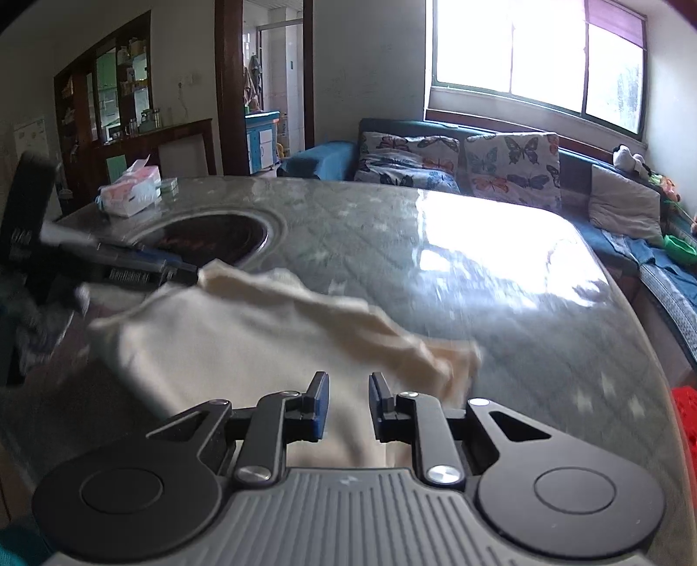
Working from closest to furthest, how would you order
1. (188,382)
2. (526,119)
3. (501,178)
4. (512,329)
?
(188,382) → (512,329) → (501,178) → (526,119)

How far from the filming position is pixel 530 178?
63.36 inches

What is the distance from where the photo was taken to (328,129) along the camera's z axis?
2.081 meters

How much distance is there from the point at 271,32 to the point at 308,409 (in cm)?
485.1

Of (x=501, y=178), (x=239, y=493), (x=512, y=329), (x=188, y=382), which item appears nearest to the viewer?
(x=239, y=493)

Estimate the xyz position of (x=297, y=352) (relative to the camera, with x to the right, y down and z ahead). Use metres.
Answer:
(-0.037, 0.036, 0.232)

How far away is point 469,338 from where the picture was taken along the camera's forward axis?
0.864ft

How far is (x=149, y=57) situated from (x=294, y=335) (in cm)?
341.1

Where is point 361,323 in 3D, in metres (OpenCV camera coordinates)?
(0.010, 0.015, 0.239)

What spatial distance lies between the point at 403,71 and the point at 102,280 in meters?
2.218

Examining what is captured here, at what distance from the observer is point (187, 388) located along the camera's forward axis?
0.640 feet

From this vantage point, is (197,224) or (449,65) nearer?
(197,224)

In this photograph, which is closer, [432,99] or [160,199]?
[160,199]

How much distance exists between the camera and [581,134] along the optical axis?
1935 millimetres

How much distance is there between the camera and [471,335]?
26.6cm

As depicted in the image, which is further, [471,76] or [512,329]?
[471,76]

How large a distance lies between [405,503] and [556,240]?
0.530 metres

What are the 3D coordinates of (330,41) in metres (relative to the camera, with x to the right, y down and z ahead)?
(-0.123, -1.794, 1.691)

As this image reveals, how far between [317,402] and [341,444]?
0.085 metres

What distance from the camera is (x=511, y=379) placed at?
223mm

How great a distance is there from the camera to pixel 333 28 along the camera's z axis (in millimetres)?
1626

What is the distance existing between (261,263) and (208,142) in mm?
2602

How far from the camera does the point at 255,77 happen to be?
3.250 metres
